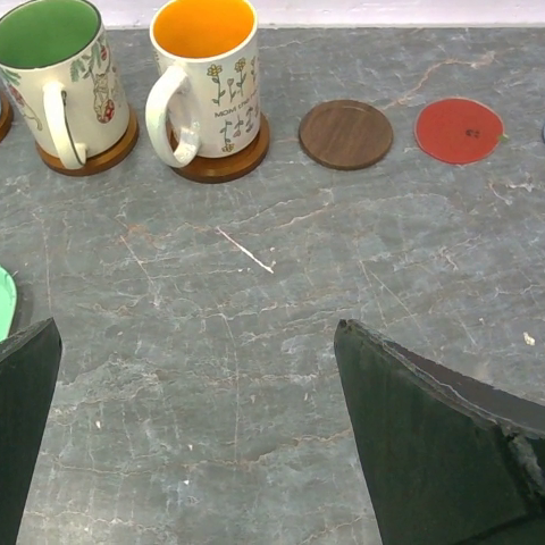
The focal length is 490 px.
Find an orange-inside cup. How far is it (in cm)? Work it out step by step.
Position in the image: (201, 27)
Endpoints: (152, 29), (252, 29)
Size in the image = 252 - 152 = 100 px
Physical size ~ 8.1 cm
Depth = focal length * physical size / size in the image = 490 * 8.1 / 100 = 39.7 cm
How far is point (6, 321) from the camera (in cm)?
41.8
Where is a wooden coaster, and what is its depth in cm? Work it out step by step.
Position in the image: (345, 135)
Endpoints: (299, 135), (392, 135)
Size in the image = 392 - 299 = 93 px
Physical size ~ 8.9 cm
Depth = focal length * physical size / size in the image = 490 * 8.9 / 93 = 46.9 cm
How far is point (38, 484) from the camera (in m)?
0.355
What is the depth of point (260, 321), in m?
0.399
